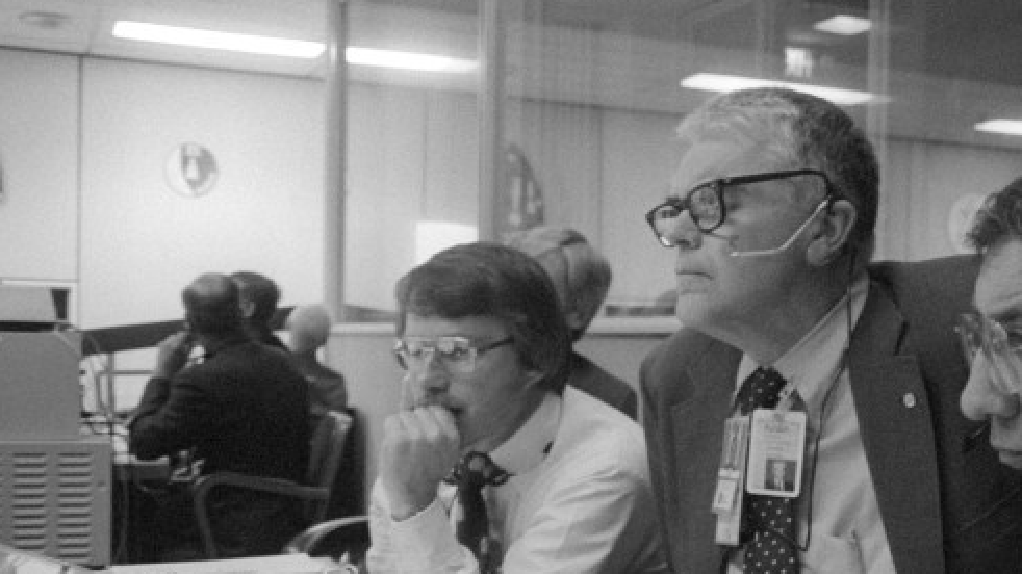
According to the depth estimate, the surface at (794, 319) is 1.4 m from the camera.
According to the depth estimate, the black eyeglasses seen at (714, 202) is 1.3 m from the camera.
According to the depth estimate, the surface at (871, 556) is 1.3 m from the camera.
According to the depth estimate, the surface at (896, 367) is 1.3 m from the camera.
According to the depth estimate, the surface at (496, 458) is 1.7 m from the camera.
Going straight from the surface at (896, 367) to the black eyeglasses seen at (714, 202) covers 0.2 m.
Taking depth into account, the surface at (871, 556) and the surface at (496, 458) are 0.5 m apart.
